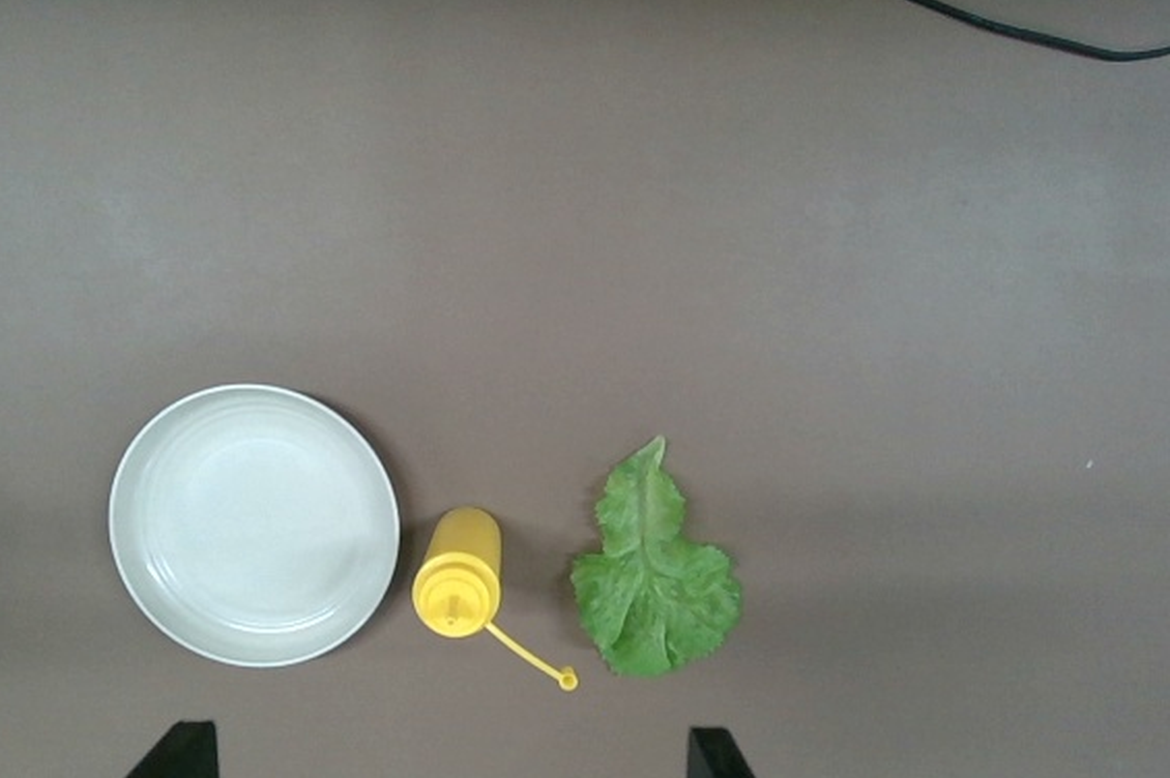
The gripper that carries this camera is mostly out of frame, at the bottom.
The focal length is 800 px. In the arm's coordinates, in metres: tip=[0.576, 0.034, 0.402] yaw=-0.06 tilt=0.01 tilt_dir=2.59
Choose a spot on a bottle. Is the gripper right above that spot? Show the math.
Bottle: pixel (460, 567)
Spot straight below the gripper: (494, 474)
Gap right in the image ≈ -0.016 m
Gap up in the image ≈ -0.030 m
Image right, in the arm's axes = (cos(yaw), sin(yaw)) = (cos(-0.06), sin(-0.06)) = (0.998, -0.060)
Image up, in the arm's axes = (-sin(yaw), cos(yaw)) = (0.060, 0.998)
Move = gap right × image right + gap up × image up = -0.016 × (0.998, -0.060) + (-0.030) × (0.060, 0.998) = (-0.018, -0.029) m
Target = tip + move = (0.576, 0.034) + (-0.018, -0.029) = (0.558, 0.005) m
Distance to move = √((-0.018)² + (-0.029)²) = 0.034 m
Lined up (within 0.02 m)? 0.034 ≥ 0.02, so no
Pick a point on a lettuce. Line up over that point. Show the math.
Lettuce: pixel (657, 586)
Spot straight below the gripper: (494, 474)
Gap right in the image ≈ 0.114 m
Gap up in the image ≈ -0.080 m
Image right, in the arm's axes = (cos(yaw), sin(yaw)) = (cos(-0.06), sin(-0.06)) = (0.998, -0.060)
Image up, in the arm's axes = (-sin(yaw), cos(yaw)) = (0.060, 0.998)
Move = gap right × image right + gap up × image up = 0.114 × (0.998, -0.060) + (-0.080) × (0.060, 0.998) = (0.109, -0.087) m
Target = tip + move = (0.576, 0.034) + (0.109, -0.087) = (0.685, -0.053) m
Distance to move = √(0.109² + (-0.087)²) = 0.139 m
Lined up before moving (within 0.02 m)? 0.139 ≥ 0.02, so no
